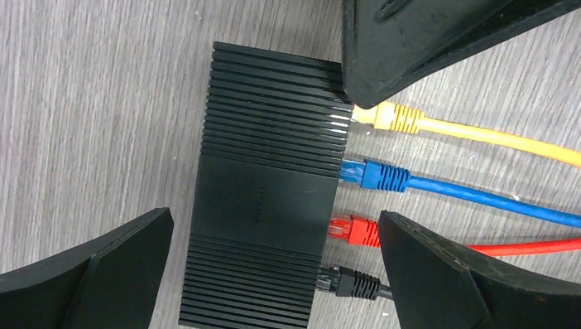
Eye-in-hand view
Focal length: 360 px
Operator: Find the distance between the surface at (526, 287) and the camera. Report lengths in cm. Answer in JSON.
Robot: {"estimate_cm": 6.6}
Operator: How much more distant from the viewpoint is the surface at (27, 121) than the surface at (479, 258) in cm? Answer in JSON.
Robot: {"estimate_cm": 9.7}
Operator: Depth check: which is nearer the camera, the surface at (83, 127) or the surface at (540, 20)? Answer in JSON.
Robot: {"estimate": "surface at (540, 20)"}
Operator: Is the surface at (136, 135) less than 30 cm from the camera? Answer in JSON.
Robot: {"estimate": true}
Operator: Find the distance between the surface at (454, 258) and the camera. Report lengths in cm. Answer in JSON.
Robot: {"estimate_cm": 9.1}
